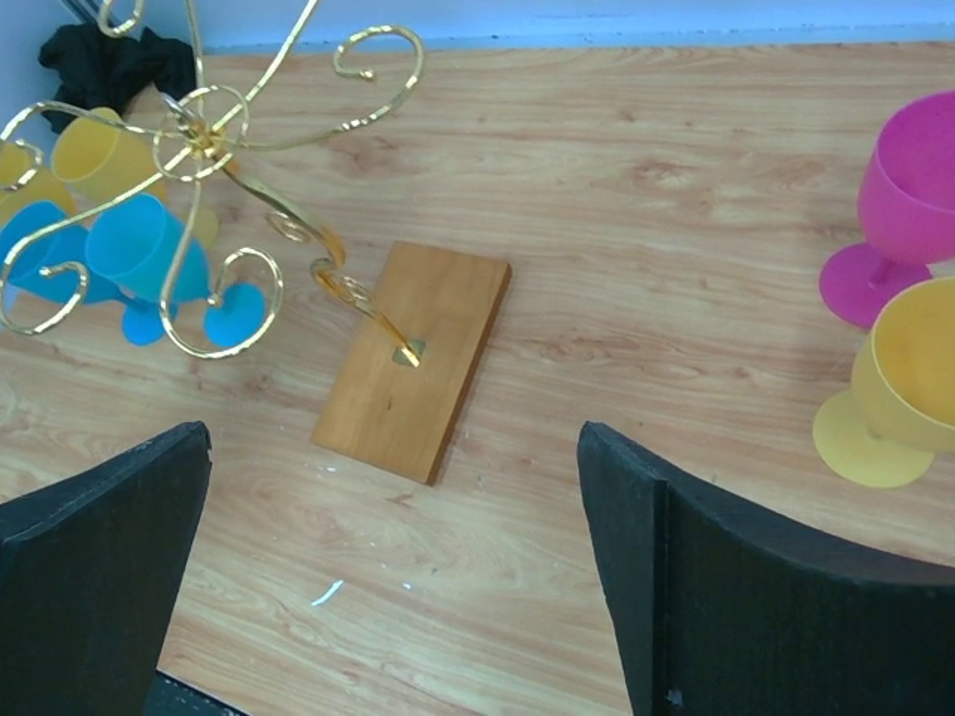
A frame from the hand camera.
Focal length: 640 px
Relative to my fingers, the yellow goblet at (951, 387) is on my right.
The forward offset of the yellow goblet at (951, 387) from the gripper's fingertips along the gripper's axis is 14.6cm.
